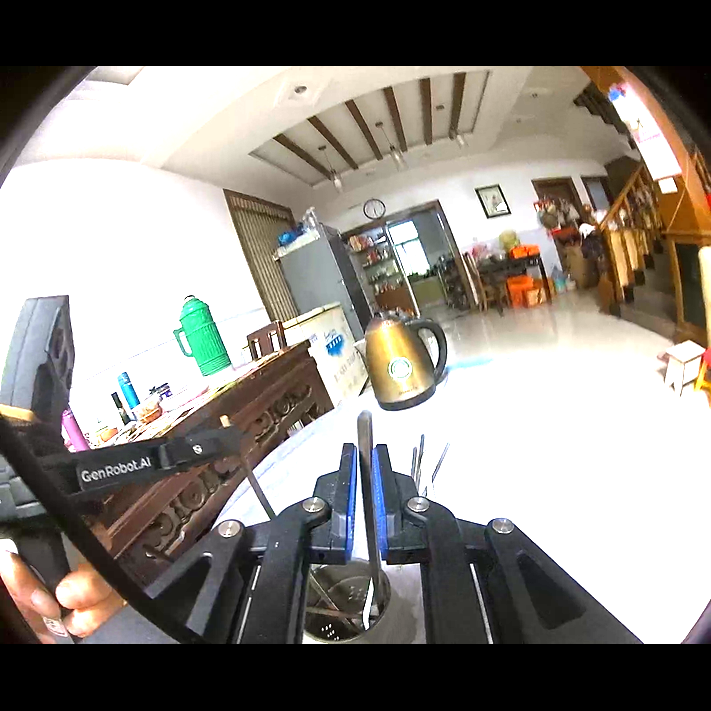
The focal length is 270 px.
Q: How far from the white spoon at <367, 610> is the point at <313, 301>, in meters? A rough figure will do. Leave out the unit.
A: 3.1
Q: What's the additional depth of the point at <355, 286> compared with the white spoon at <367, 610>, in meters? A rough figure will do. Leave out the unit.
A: 3.0
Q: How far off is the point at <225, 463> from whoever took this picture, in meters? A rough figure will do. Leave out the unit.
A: 0.6
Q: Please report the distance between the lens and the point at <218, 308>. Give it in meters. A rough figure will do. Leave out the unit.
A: 1.9
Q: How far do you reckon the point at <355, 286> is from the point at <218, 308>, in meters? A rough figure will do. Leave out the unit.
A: 1.7
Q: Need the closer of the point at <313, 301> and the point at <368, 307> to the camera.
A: point at <313, 301>
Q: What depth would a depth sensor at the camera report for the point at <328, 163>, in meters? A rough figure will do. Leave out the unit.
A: 2.8
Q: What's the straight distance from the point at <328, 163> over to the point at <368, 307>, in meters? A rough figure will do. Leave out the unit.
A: 2.1
